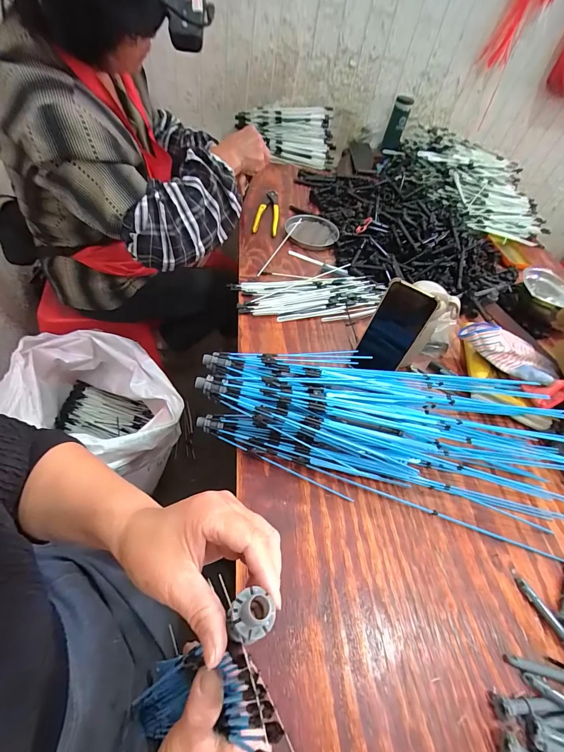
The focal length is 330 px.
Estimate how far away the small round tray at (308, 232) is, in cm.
80.3
